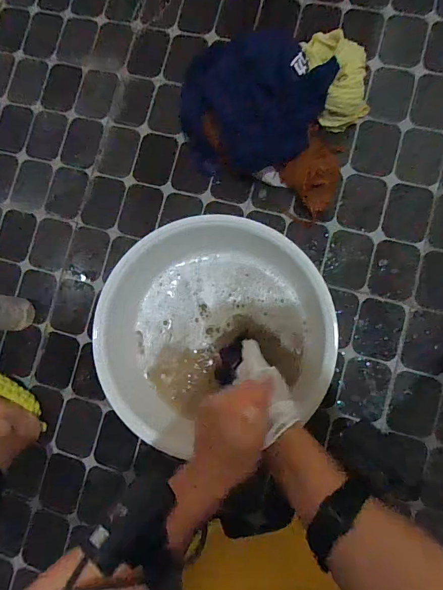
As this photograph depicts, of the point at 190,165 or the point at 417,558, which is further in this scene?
the point at 190,165

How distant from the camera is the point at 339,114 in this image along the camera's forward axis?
2.037 feet

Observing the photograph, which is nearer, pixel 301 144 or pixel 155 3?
pixel 301 144

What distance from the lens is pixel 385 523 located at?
0.984ft

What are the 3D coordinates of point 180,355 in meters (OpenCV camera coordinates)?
(-0.064, 0.096, 0.615)

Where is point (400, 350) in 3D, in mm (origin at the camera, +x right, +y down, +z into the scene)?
(282, 87, 614)

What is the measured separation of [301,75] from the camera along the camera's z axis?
60.4cm

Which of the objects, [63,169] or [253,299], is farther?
[63,169]

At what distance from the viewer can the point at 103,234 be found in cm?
69.6

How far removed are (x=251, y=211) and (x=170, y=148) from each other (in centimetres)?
19.0

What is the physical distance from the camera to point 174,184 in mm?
694

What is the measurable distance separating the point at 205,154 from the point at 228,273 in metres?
0.221

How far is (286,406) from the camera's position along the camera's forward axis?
409 millimetres

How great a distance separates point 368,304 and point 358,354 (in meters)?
0.081

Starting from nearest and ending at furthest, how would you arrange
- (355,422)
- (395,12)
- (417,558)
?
(417,558) < (355,422) < (395,12)

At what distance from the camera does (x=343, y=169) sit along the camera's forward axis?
0.656 metres

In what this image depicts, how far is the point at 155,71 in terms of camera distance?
2.349ft

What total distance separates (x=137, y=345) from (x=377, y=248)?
418 mm

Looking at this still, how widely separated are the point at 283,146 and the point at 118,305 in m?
0.371

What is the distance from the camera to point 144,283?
61.8 cm

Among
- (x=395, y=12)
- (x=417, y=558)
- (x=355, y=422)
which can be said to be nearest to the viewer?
(x=417, y=558)

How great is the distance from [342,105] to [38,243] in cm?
57.5

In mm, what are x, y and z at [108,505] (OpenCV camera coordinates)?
(-185, 345, 639)
